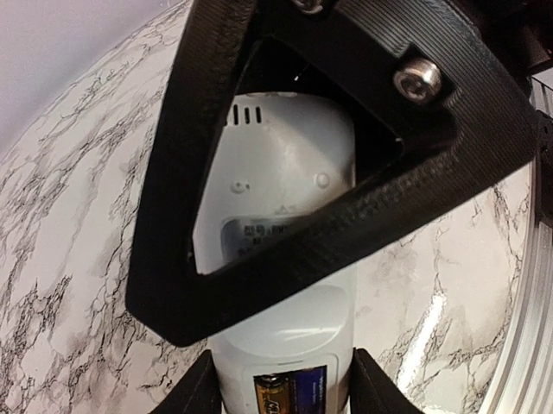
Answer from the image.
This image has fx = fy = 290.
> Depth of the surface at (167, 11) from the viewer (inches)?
It's about 19.5 in away.
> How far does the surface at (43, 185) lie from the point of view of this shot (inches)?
That's 11.7 in.
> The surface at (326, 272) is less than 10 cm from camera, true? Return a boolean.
true
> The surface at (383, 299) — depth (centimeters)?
21.4 cm, roughly.
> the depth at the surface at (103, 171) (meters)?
Its depth is about 0.294 m.
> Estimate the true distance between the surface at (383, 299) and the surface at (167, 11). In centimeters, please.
~66.4 cm
